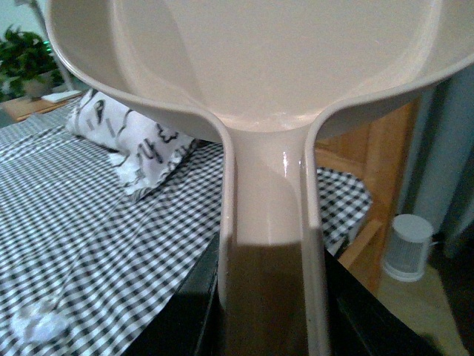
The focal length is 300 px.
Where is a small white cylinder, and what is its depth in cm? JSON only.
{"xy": [409, 245], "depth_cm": 119.2}
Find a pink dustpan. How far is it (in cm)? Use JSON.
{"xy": [252, 59], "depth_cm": 17.0}
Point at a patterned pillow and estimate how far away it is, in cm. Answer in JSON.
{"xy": [122, 130], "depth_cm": 74.7}
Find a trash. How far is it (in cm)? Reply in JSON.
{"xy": [33, 325], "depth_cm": 40.6}
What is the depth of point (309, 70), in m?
0.164
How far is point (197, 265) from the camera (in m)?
0.081
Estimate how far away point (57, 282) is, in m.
0.473
